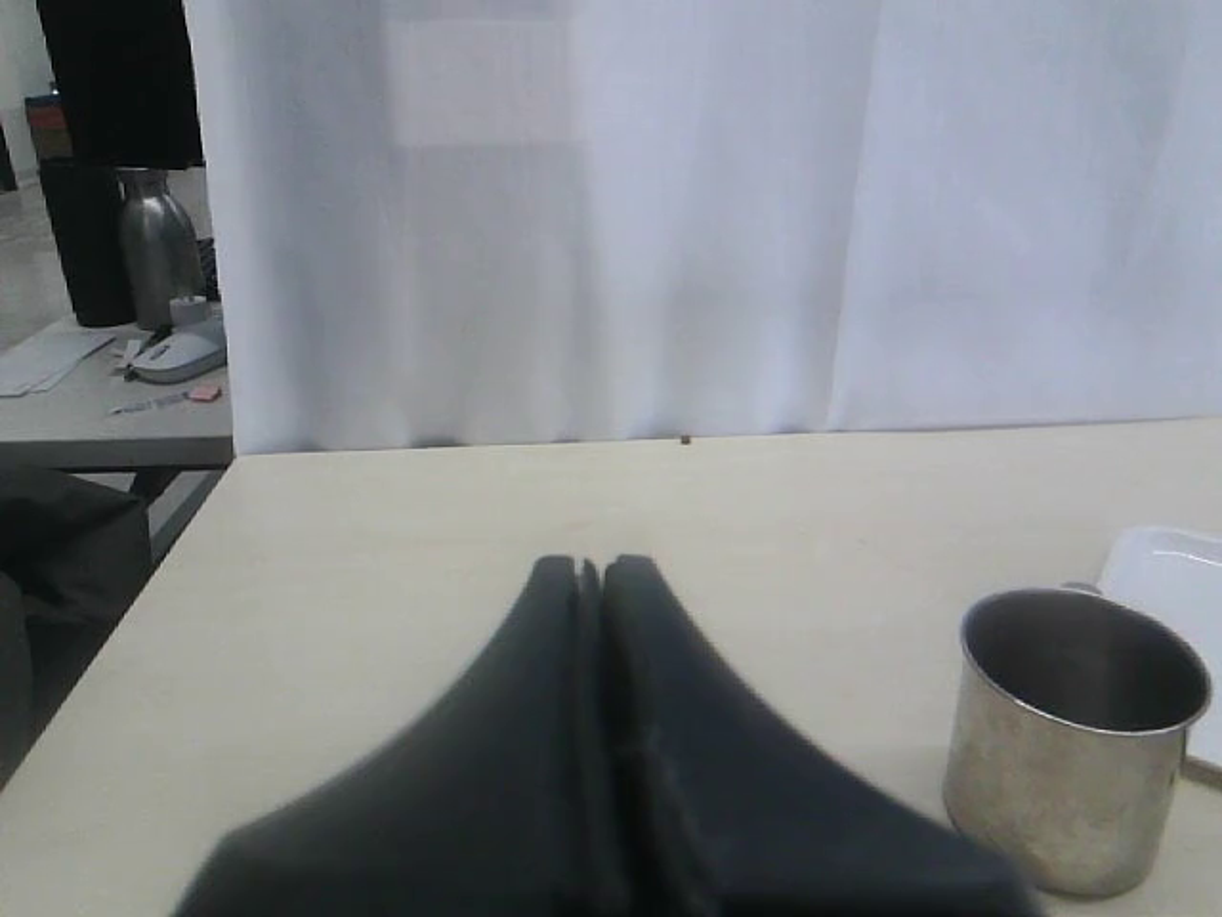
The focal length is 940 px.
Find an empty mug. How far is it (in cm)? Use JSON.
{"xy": [1074, 734], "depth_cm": 31.6}
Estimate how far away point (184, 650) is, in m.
0.473
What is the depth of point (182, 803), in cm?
38.4
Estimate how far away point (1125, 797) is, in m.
0.321
